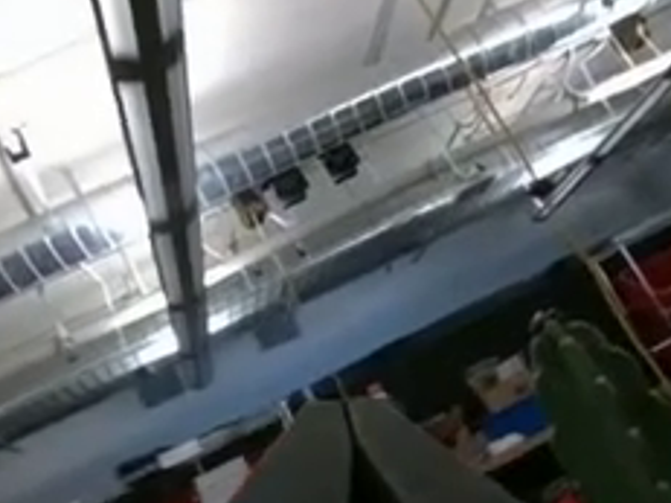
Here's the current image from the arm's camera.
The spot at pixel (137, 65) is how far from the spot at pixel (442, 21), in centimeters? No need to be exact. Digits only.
229
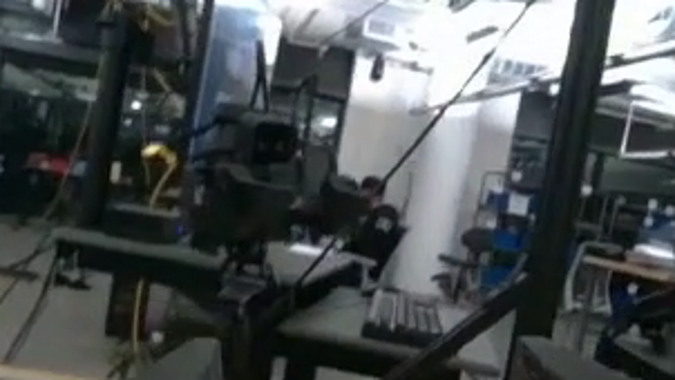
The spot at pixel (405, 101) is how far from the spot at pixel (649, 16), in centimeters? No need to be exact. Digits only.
157
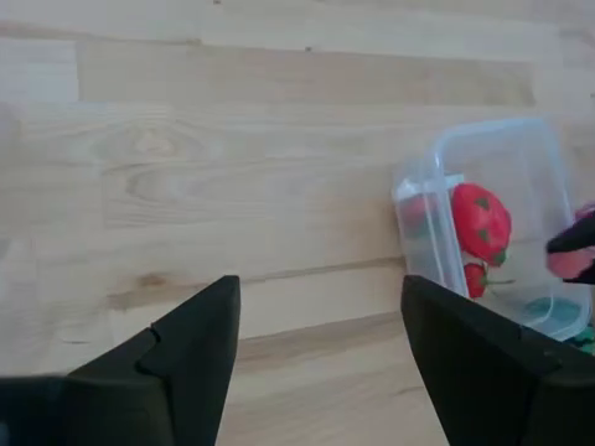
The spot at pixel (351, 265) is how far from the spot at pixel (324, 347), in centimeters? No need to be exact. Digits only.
7
